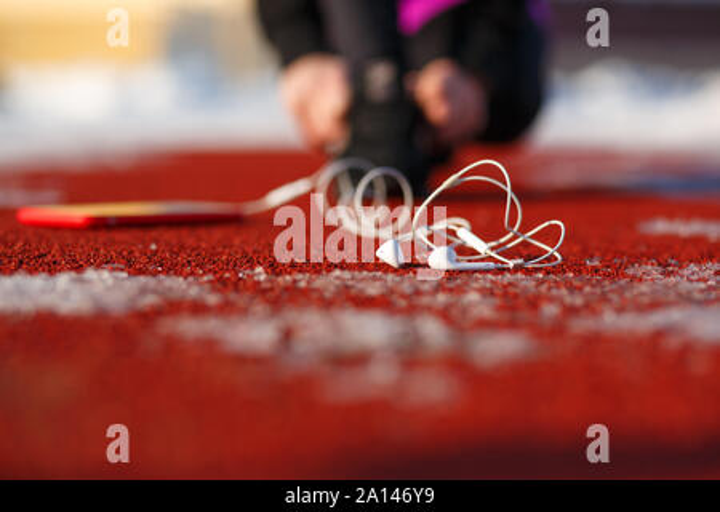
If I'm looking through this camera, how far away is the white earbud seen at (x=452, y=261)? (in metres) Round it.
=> 0.55 m.
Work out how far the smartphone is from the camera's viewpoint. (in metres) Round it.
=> 0.69 m.
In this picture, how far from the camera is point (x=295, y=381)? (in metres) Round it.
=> 0.42 m.
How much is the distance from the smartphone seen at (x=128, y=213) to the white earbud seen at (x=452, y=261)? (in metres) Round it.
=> 0.23 m.
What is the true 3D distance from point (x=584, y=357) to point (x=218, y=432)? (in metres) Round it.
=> 0.15 m.
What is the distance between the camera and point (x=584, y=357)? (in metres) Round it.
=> 0.44 m.
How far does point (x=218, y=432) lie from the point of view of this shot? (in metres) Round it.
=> 0.39 m.
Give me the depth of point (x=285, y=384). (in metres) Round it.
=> 0.41 m.
